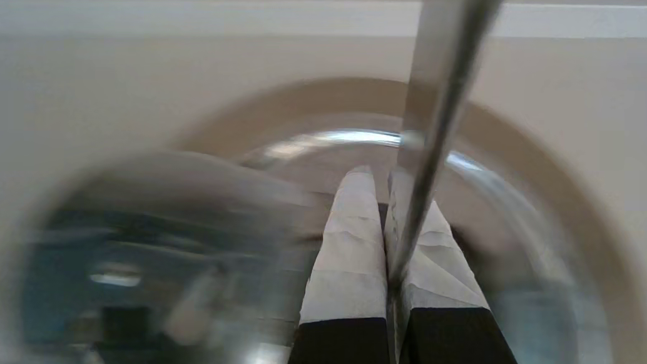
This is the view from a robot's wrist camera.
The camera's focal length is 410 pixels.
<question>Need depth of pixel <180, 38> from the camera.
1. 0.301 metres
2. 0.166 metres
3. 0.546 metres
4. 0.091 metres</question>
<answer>1</answer>
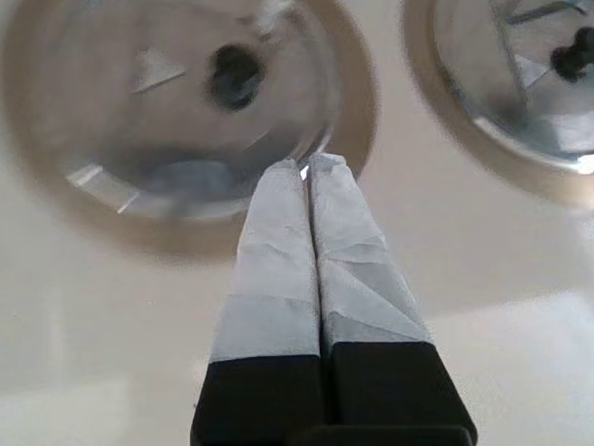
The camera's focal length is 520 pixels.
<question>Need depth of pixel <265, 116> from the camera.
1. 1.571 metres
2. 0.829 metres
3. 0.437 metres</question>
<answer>3</answer>
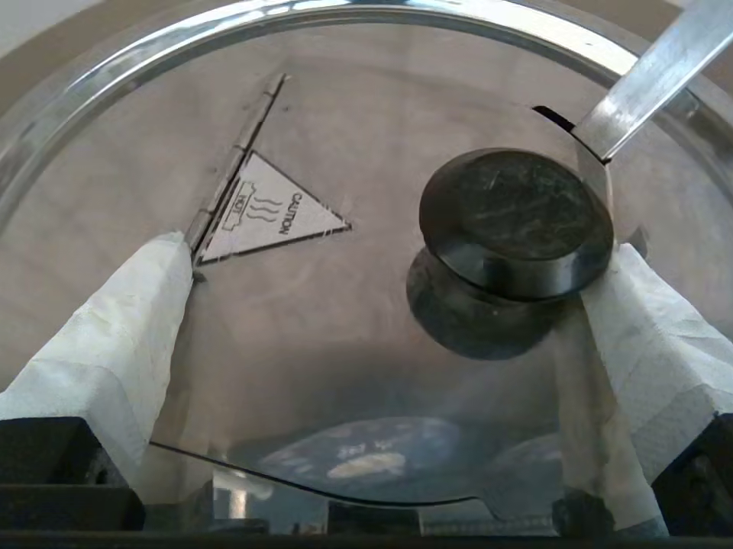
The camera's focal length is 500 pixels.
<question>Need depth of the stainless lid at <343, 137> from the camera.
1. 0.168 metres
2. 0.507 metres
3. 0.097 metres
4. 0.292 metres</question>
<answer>1</answer>
